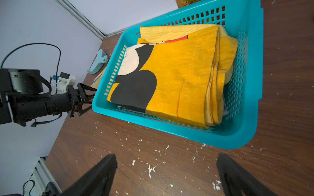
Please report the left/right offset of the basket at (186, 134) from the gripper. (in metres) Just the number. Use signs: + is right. 0.040
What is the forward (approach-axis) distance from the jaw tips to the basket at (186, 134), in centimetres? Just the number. 6.0
